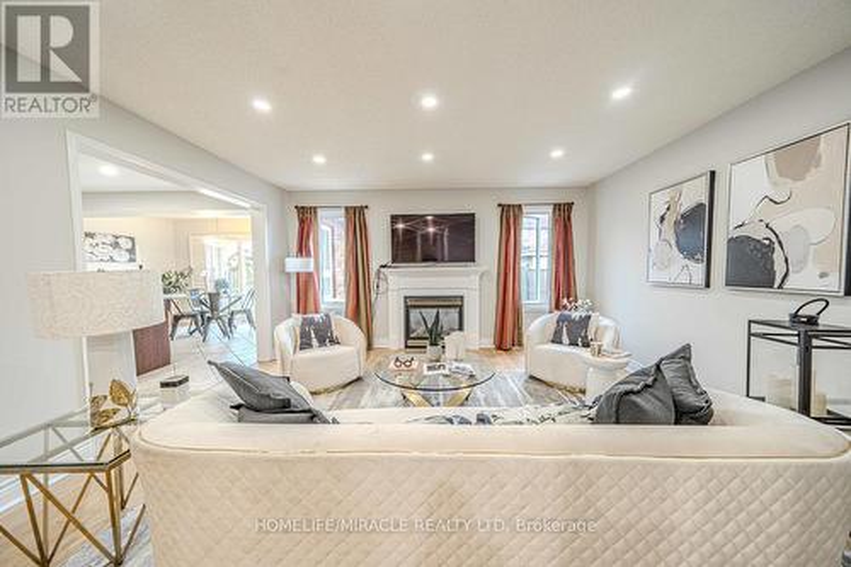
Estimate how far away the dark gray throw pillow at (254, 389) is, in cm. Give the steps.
Opposite edges: (208, 362), (312, 408)
Actual span ≈ 43.0 cm
Apparent span = √((312 - 208)² + (408 - 362)²) = 114 px
Focal length ≈ 320 px
Depth = focal length × actual span / apparent span = 320 × 43.0 / 114 = 120.7 cm
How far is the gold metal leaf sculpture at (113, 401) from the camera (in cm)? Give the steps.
Opposite edges: (113, 379), (113, 426)
Actual span ≈ 22.1 cm
Apparent span = 426 - 379 = 47 px
Depth = focal length × actual span / apparent span = 320 × 22.1 / 47 = 150.5 cm
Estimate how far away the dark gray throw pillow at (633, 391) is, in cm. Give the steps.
Opposite edges: (593, 410), (676, 410)
Actual span ≈ 27.6 cm
Apparent span = 676 - 593 = 83 px
Depth = focal length × actual span / apparent span = 320 × 27.6 / 83 = 106.4 cm
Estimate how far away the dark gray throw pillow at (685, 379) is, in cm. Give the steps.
Opposite edges: (681, 345), (706, 424)
Actual span ≈ 29.7 cm
Apparent span = √((706 - 681)² + (424 - 345)²) = 83 px
Depth = focal length × actual span / apparent span = 320 × 29.7 / 83 = 114.5 cm
